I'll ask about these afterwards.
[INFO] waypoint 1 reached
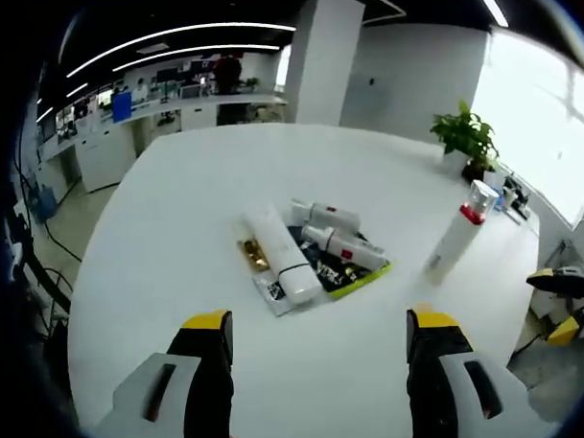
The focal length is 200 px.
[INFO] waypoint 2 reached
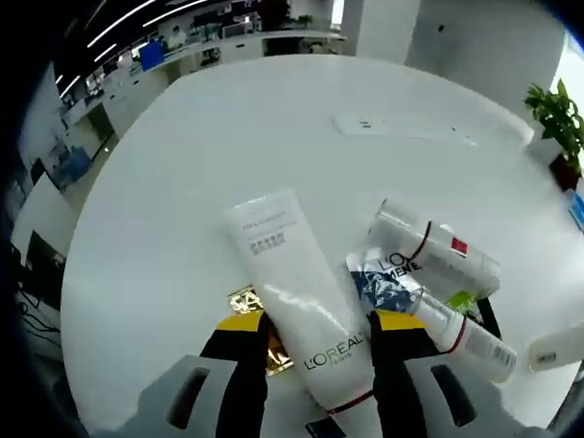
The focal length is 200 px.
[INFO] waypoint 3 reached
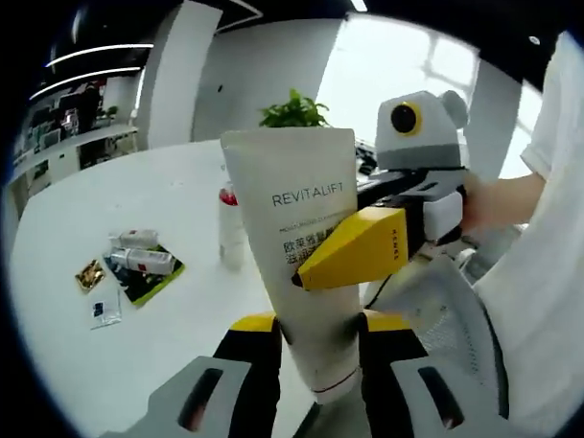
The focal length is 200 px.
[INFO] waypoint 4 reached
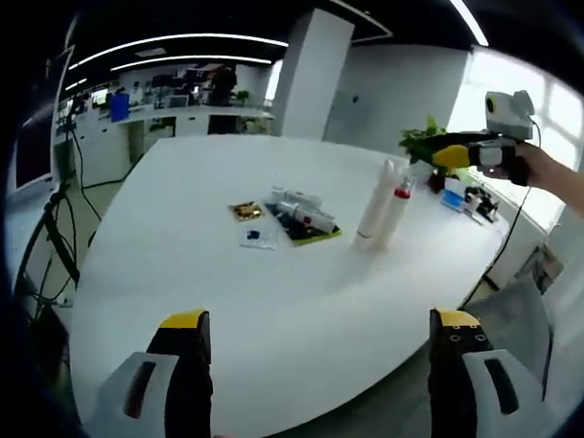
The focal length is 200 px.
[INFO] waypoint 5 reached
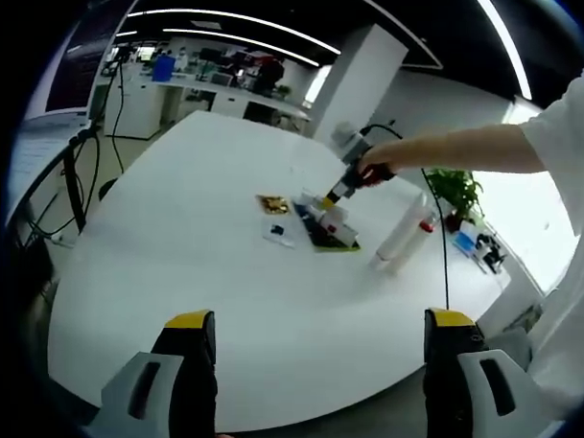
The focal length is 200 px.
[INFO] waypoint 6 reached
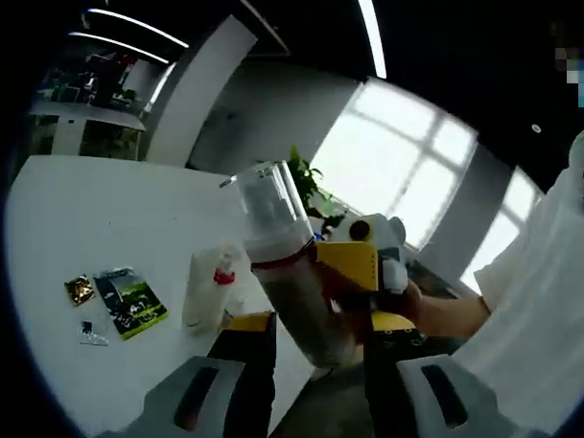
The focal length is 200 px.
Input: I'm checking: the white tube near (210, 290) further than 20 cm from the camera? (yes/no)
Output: yes
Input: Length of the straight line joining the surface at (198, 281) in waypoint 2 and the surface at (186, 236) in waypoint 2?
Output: roughly 4.4 cm
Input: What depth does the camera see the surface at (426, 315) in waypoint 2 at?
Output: roughly 9.1 cm
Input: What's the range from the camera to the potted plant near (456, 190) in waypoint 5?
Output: roughly 78.7 cm
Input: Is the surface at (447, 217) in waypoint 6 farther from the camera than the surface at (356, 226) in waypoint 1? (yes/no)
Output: yes
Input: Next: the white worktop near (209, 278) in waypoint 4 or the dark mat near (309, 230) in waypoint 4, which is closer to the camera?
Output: the white worktop
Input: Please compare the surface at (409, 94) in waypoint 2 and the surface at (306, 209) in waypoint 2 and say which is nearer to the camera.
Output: the surface at (306, 209) in waypoint 2
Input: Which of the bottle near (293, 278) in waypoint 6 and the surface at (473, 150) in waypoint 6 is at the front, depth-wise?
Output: the bottle near (293, 278) in waypoint 6
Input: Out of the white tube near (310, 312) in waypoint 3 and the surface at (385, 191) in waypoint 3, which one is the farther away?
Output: the surface at (385, 191) in waypoint 3
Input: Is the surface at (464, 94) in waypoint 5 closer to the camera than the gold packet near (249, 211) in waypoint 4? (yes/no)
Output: no
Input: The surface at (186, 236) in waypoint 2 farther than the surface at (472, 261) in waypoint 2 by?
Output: roughly 5.9 cm
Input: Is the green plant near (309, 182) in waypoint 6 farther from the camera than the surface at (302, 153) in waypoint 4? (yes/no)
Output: yes
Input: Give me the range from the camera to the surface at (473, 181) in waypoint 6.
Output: roughly 162.8 cm
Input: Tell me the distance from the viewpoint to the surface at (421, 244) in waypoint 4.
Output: roughly 43.5 cm
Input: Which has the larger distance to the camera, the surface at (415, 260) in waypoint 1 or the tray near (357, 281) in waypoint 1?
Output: the surface at (415, 260) in waypoint 1
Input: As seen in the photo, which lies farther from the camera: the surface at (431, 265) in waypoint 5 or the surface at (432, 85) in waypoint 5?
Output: the surface at (432, 85) in waypoint 5
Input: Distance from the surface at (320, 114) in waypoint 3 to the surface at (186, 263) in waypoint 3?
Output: roughly 92.6 cm
